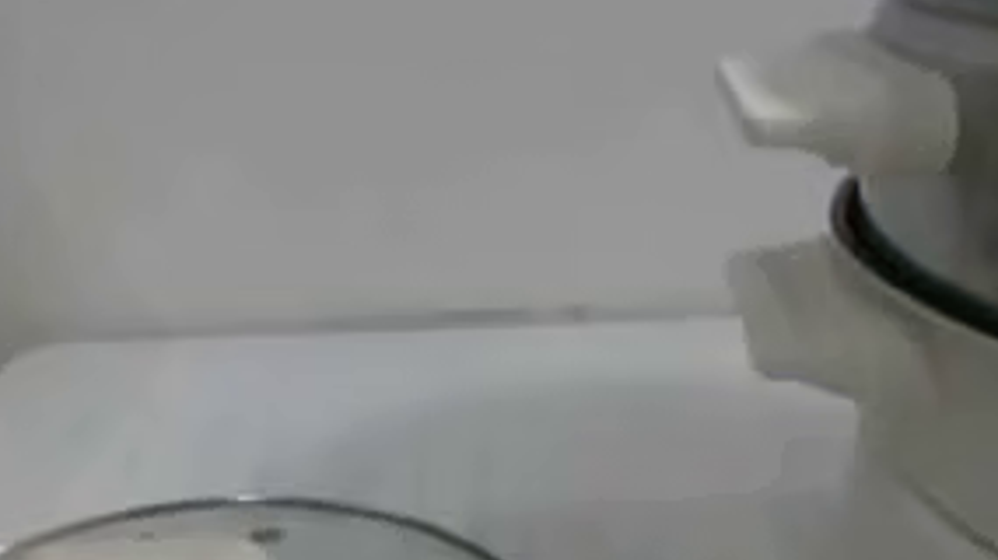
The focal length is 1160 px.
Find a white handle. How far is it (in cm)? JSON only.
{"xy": [835, 99], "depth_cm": 26.7}
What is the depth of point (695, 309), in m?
0.66
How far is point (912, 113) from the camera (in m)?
0.26
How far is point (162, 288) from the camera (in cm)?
69.0
